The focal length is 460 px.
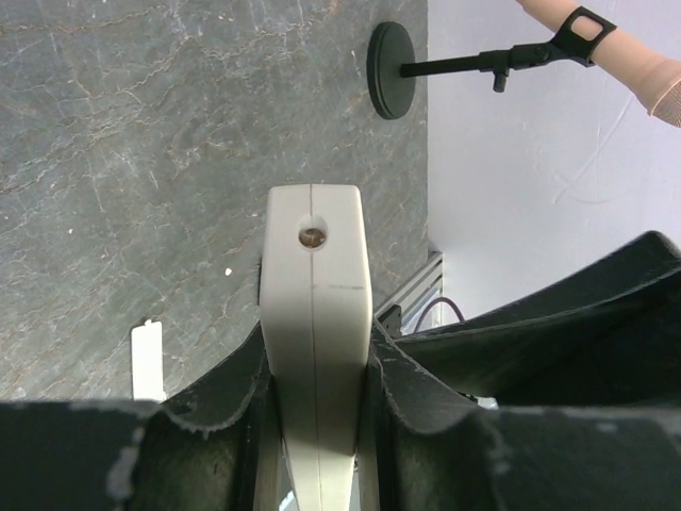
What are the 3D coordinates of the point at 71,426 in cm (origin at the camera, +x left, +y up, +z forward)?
(2.0, -1.2, 3.3)

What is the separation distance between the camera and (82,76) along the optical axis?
10.00 inches

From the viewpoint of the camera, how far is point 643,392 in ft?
0.555

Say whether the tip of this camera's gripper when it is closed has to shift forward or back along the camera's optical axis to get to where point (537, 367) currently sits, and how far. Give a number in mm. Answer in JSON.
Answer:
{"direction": "forward", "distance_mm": 45}

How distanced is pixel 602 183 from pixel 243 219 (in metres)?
0.564

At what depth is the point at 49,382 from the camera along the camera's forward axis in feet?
0.847

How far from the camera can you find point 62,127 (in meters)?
0.247

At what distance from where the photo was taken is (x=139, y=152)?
292mm

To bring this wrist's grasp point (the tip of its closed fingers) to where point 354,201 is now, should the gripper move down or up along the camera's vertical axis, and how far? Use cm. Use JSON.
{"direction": "up", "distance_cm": 3.0}

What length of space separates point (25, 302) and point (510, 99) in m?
0.690

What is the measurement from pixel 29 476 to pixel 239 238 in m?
0.361

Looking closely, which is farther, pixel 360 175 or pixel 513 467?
pixel 360 175

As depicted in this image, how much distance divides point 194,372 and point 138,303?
0.268ft

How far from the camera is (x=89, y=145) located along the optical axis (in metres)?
0.263

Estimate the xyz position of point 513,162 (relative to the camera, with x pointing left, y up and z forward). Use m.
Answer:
(-0.275, 0.149, 0.737)

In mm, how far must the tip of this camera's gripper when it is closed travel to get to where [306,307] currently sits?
68

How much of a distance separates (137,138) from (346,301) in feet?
0.850

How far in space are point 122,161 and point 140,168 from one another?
1.4cm

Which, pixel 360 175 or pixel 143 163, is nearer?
pixel 143 163

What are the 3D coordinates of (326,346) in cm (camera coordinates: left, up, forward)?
(0.3, -1.8, 8.8)

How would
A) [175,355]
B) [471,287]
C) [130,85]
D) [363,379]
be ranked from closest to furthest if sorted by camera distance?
[363,379] < [130,85] < [175,355] < [471,287]

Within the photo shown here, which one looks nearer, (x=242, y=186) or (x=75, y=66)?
(x=75, y=66)

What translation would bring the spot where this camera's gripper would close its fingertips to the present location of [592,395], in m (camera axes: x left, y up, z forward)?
(-0.106, -0.036, 0.034)

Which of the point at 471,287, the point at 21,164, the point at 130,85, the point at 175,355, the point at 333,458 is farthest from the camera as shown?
the point at 471,287

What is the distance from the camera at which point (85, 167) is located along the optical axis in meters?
0.262

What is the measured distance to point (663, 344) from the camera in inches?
6.64

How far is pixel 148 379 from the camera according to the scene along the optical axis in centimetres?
32.0
